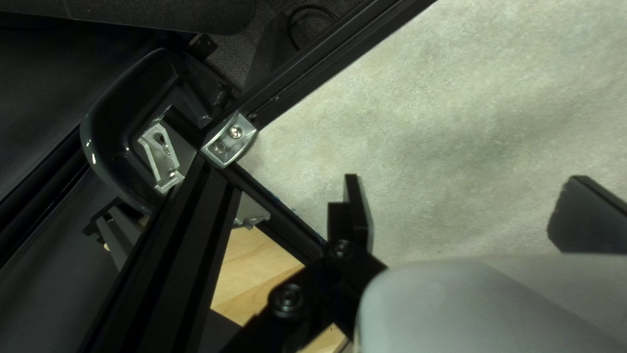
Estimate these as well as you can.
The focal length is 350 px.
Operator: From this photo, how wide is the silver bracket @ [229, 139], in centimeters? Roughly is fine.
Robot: 2 cm.
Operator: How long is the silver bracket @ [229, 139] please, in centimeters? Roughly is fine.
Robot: 3 cm.
